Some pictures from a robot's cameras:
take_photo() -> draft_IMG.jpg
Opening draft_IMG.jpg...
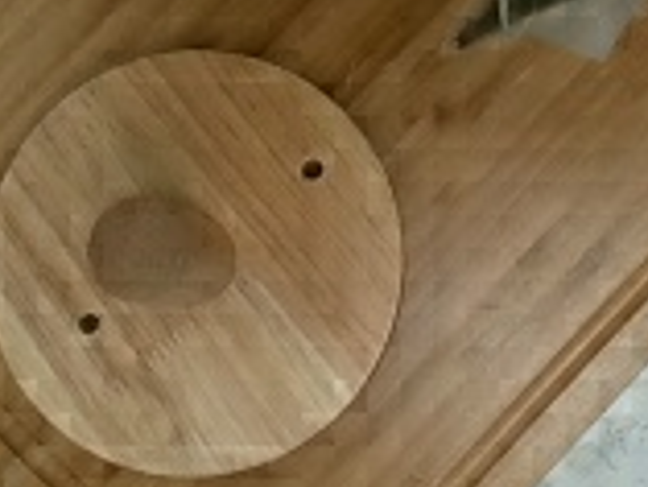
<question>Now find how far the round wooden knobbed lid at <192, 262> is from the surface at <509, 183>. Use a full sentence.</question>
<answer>A string stretched from the surface at <509, 183> to the round wooden knobbed lid at <192, 262> would measure 0.125 m.</answer>
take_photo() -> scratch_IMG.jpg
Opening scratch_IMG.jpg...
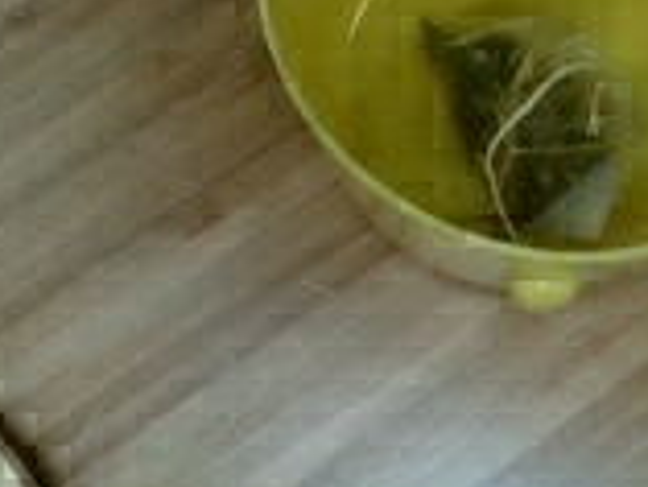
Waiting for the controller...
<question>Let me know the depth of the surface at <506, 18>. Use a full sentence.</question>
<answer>The camera is separated from the surface at <506, 18> by 0.285 m.</answer>
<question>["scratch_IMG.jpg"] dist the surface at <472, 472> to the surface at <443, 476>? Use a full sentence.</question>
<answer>From the surface at <472, 472> to the surface at <443, 476> it is 0.006 m.</answer>
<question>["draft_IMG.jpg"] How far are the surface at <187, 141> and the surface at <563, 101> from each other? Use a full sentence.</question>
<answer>Measured point to point, the surface at <187, 141> and the surface at <563, 101> are 0.131 m apart.</answer>
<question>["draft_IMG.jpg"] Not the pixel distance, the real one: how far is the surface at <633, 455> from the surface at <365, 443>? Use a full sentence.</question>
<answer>The surface at <633, 455> and the surface at <365, 443> sit about 0.093 m from each other.</answer>
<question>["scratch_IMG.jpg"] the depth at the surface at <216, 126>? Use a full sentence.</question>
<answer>From where the picture was taken, the surface at <216, 126> is about 0.295 m away.</answer>
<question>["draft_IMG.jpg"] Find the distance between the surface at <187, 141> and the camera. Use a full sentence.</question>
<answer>From where the picture was taken, the surface at <187, 141> is about 0.429 m away.</answer>
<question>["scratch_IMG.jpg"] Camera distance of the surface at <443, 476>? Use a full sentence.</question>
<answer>Relative to the camera, the surface at <443, 476> sits at a depth of 0.279 m.</answer>
